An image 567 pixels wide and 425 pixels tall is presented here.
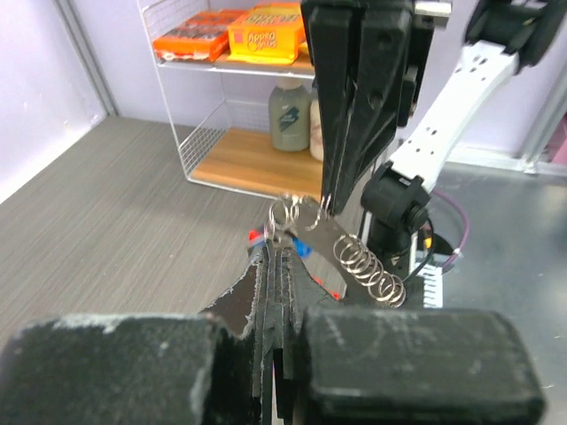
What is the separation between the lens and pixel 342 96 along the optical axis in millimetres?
196

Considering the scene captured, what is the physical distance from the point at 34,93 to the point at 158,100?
0.256 meters

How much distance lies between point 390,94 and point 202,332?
201 millimetres

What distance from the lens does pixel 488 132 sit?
2.284ft

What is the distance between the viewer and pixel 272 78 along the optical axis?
70.3 cm

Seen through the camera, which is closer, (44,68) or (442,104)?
(442,104)

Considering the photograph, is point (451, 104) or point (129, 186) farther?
point (129, 186)

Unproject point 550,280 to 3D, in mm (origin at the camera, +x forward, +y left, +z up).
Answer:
(503, -390, -97)

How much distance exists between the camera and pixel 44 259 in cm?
57.7

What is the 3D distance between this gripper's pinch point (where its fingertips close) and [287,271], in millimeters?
37

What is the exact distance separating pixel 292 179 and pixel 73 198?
43.7 centimetres

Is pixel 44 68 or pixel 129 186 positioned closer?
pixel 129 186

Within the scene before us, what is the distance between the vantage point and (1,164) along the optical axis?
2.298 feet

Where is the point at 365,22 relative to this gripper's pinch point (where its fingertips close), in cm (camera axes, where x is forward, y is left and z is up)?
(1.4, -4.2, 10.9)

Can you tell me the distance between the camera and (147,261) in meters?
0.567

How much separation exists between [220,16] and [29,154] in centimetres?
52.5

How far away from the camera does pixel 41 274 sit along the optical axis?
55.7cm

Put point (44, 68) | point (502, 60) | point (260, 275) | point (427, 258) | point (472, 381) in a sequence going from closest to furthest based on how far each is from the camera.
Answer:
1. point (472, 381)
2. point (260, 275)
3. point (502, 60)
4. point (427, 258)
5. point (44, 68)

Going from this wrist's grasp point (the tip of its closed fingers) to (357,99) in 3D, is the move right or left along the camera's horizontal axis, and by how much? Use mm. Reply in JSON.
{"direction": "right", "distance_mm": 44}

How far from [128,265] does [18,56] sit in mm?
516

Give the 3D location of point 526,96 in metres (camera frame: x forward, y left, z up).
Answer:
(0.631, -0.445, 0.215)

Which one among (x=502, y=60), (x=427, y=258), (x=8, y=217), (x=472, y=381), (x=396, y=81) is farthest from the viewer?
(x=8, y=217)

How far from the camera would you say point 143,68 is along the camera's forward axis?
2.654ft

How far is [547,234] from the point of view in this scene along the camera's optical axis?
1.846 ft

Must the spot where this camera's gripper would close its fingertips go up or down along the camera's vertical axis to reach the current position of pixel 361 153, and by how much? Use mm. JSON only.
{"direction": "up", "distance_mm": 55}

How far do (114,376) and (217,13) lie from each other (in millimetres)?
660

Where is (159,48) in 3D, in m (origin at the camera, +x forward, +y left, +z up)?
(0.516, 0.187, 0.248)
